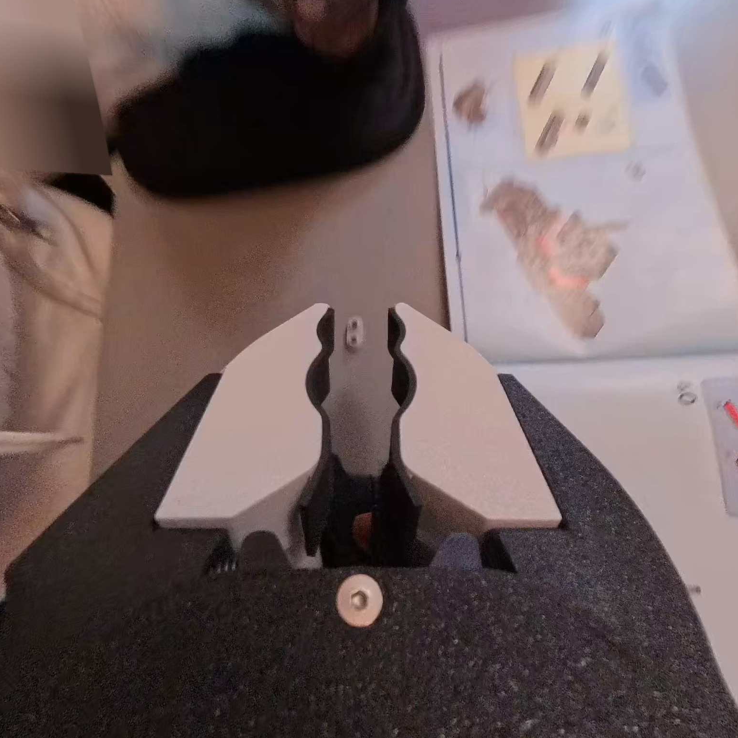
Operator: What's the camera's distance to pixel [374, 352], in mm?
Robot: Around 195 millimetres.
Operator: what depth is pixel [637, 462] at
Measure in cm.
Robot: Around 17.2 centimetres.
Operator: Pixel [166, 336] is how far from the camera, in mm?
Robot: Around 213 millimetres.
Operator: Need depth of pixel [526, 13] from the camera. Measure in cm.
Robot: Around 20.5 centimetres.
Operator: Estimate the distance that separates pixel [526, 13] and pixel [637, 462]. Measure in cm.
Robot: Around 24.8 centimetres.
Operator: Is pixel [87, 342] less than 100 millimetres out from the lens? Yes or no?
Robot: No.
